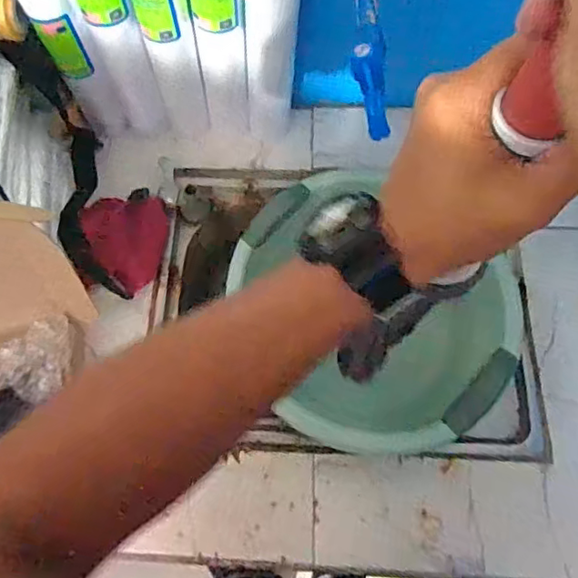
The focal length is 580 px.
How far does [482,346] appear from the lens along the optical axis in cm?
73.1

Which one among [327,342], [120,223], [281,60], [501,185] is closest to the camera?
[501,185]

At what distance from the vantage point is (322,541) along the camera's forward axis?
2.329 ft

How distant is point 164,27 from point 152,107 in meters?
0.199

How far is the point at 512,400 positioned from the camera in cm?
74.3

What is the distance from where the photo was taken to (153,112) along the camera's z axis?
2.587 ft

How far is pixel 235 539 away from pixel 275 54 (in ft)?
1.830

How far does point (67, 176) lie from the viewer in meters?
0.754

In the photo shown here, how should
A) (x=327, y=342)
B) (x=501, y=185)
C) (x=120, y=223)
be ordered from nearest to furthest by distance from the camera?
(x=501, y=185) < (x=327, y=342) < (x=120, y=223)

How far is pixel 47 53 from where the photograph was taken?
2.167 feet

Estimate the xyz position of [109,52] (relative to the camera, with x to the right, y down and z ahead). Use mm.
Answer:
(-218, -287, 649)

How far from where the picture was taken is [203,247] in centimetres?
80.9

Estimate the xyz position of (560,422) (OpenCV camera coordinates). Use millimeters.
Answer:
(312, 146, 737)

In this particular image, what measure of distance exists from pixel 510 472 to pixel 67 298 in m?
0.550

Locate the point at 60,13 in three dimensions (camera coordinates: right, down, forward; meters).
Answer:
(-0.255, -0.306, 0.583)

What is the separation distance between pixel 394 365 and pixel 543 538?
0.233 meters

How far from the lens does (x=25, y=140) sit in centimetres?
67.5

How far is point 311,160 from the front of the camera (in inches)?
32.58

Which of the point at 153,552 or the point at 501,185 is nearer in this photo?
the point at 501,185

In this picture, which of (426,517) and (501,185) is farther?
(426,517)

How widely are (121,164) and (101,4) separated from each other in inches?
9.56

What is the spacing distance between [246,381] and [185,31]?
0.473 meters

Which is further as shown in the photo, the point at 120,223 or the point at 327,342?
the point at 120,223
